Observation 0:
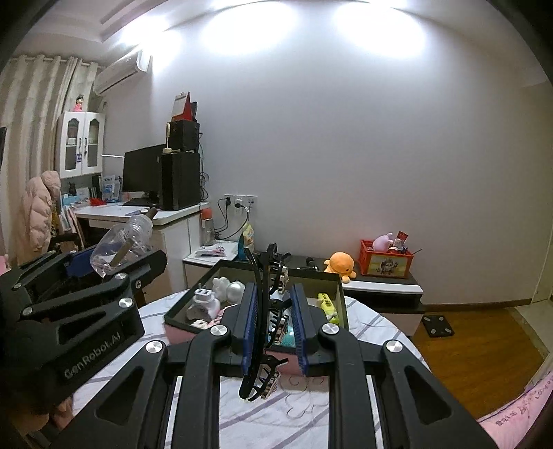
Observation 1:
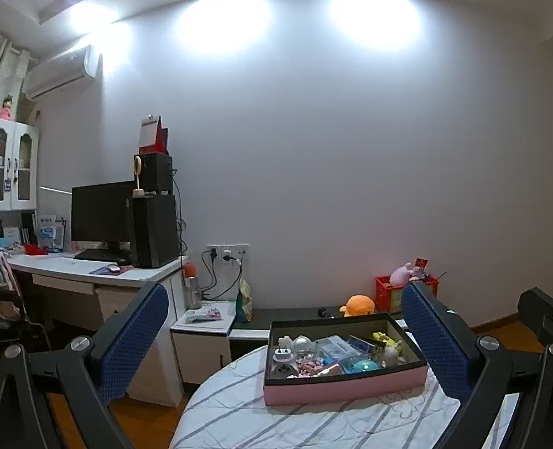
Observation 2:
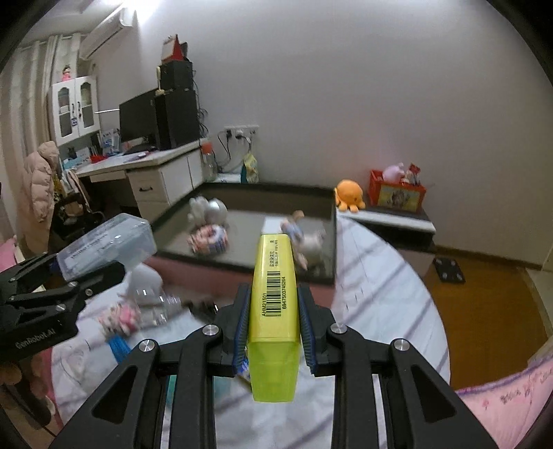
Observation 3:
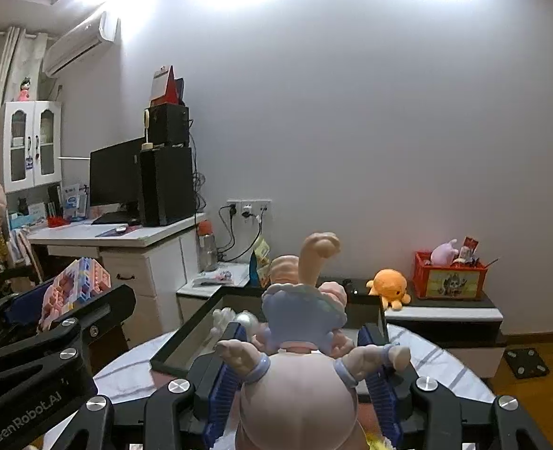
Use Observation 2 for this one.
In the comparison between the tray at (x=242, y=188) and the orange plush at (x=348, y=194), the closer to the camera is the tray.
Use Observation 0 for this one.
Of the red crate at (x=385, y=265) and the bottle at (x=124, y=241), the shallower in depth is the bottle.
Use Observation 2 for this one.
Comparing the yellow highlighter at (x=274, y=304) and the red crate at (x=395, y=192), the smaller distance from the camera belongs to the yellow highlighter.
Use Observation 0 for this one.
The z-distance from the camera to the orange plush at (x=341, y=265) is 110.7 centimeters.
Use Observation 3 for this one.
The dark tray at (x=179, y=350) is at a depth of 34.3 centimeters.
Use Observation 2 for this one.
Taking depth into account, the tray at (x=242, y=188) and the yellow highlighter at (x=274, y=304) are 34.5 centimeters apart.
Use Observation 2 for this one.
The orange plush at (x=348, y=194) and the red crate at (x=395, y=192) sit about 28.5 centimeters from each other.
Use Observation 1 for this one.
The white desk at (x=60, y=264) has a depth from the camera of 123.8 centimeters.
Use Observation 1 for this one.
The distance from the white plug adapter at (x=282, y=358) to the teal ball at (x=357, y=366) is 13.4 centimeters.
